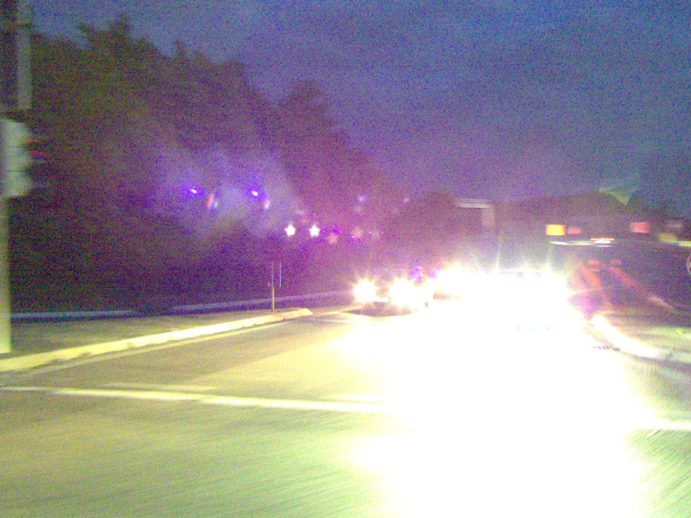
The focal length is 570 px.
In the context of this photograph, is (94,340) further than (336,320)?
No

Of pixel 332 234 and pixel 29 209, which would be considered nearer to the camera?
pixel 29 209

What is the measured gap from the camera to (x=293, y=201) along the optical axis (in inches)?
1582

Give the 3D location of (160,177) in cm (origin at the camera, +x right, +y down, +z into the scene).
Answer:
(-895, -382, 2840)

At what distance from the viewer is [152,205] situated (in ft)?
96.3

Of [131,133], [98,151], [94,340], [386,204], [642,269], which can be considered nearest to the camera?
[94,340]

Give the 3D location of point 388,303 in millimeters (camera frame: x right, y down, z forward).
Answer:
(1318, 1283, 17404)

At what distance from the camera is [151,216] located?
28703mm

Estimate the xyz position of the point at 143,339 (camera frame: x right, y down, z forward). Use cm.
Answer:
(-378, 144, 1102)

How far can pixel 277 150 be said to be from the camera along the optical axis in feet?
132

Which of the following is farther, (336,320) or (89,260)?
(89,260)

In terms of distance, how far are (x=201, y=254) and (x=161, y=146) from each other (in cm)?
588

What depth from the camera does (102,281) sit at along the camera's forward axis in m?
25.4

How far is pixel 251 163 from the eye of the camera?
38891 millimetres

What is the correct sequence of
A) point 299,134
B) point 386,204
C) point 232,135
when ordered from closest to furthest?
point 232,135
point 299,134
point 386,204

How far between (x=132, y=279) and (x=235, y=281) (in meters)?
6.11

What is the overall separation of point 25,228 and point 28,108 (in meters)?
16.2

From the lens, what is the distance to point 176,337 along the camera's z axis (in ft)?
38.6

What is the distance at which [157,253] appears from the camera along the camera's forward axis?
1038 inches

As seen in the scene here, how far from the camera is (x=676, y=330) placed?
11.6 metres

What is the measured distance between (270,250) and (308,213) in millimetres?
4853

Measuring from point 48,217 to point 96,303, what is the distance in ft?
12.4

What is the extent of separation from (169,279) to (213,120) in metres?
8.90
